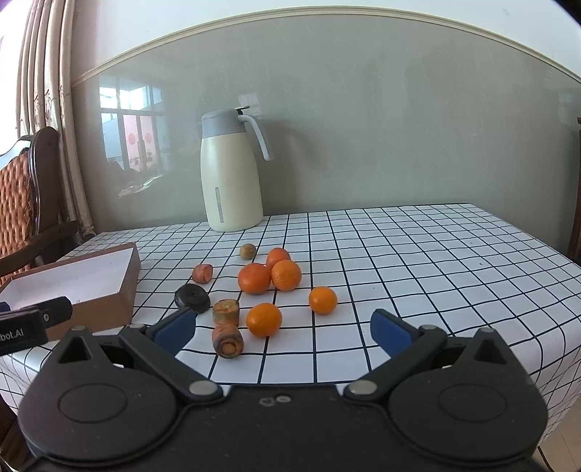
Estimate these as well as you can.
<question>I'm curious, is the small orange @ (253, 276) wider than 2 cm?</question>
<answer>Yes.</answer>
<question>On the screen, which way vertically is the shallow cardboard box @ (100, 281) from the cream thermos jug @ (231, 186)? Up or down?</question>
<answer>Down.</answer>
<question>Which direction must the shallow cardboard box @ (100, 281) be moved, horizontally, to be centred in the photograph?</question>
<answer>Right.</answer>
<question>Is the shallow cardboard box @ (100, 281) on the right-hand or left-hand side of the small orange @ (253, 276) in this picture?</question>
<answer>Left.</answer>
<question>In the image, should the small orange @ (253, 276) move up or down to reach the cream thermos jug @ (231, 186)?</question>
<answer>Up.</answer>
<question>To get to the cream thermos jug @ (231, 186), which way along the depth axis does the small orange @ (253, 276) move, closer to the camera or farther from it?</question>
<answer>Farther.</answer>
